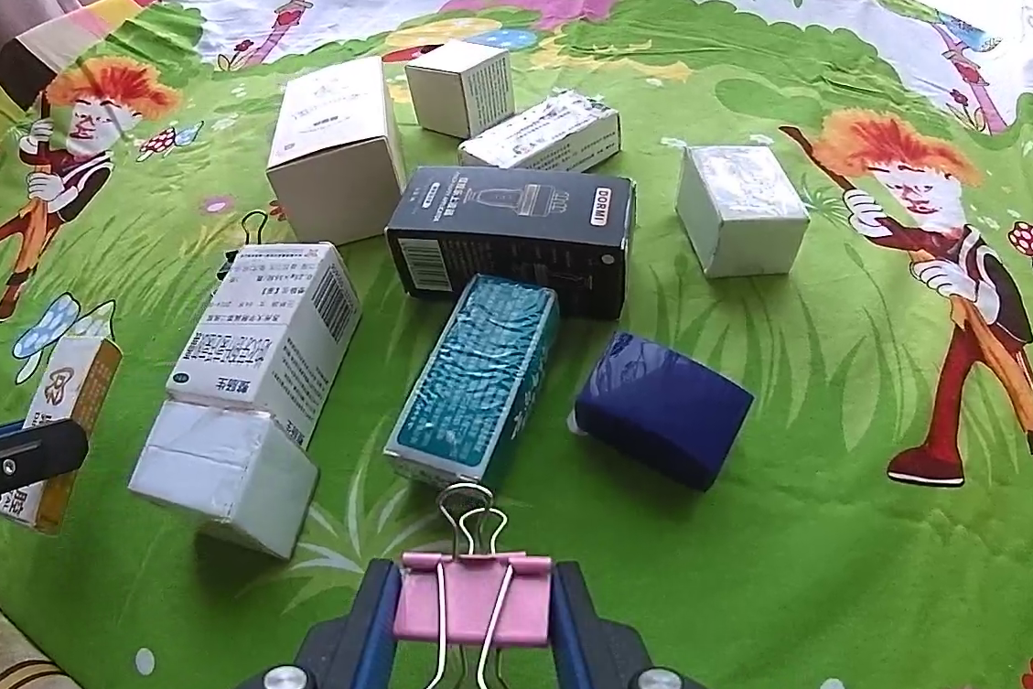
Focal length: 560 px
Suppose a laser rangefinder on the camera measures both. Which reflection returns later, the pink clip at (474, 575) or the white cube at (743, 216)?
(A) the white cube
(B) the pink clip
A
Which half of the photo should I crop off to remove the white cube at (743, 216), right or left?
(A) right
(B) left
A
If a robot sorting these two by position mixed up its rule and ordered them right-to-left instead of left-to-right, which comes first, the white cube at (743, 216) or the pink clip at (474, 575)?
(A) the pink clip
(B) the white cube
B
If pixel size alone were used to judge real size, would that method overestimate or underestimate the pink clip at (474, 575) relative to the white cube at (743, 216)?
(A) underestimate
(B) overestimate
B
